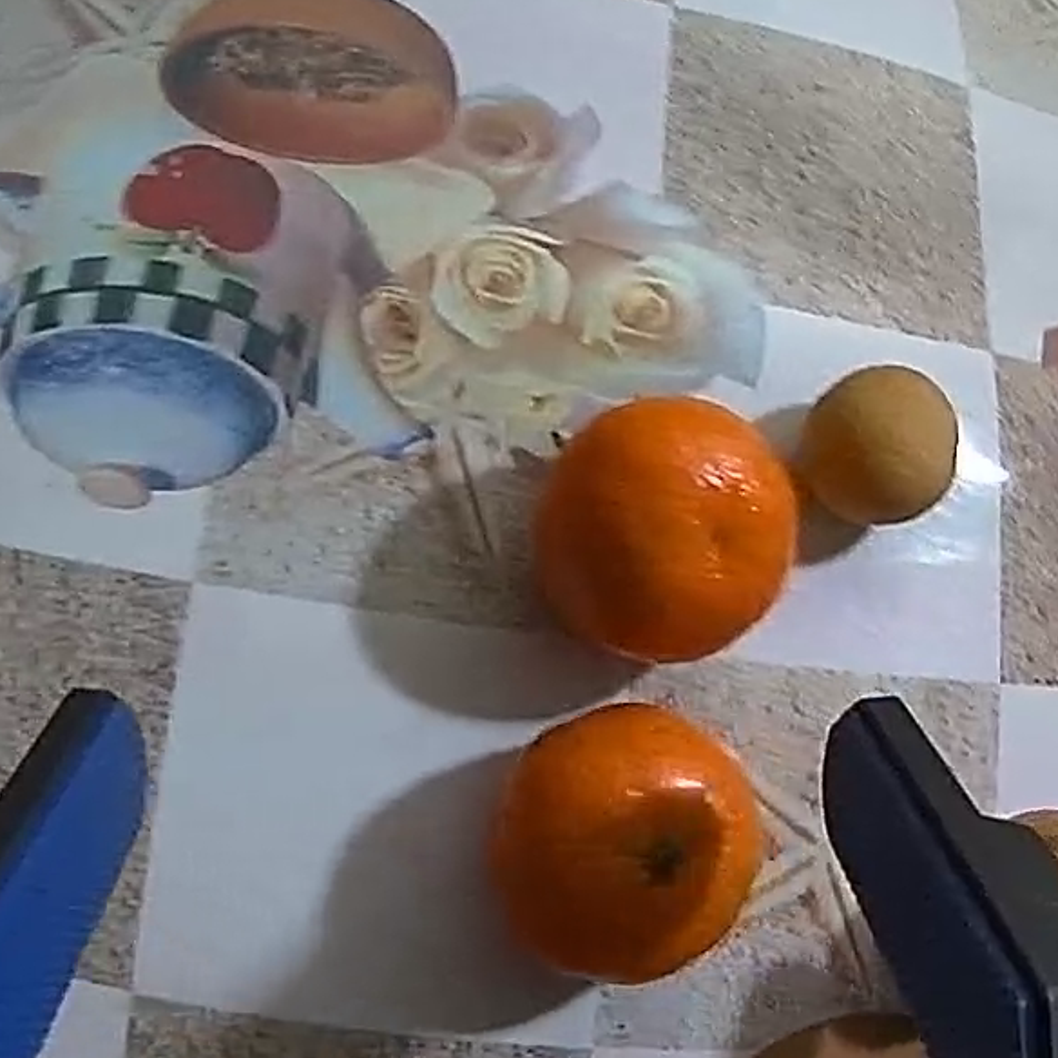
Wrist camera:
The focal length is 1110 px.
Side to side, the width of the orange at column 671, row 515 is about 35 mm.
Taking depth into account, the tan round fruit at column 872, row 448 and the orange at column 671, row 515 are 41 mm apart.
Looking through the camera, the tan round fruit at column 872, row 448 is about 159 mm away.
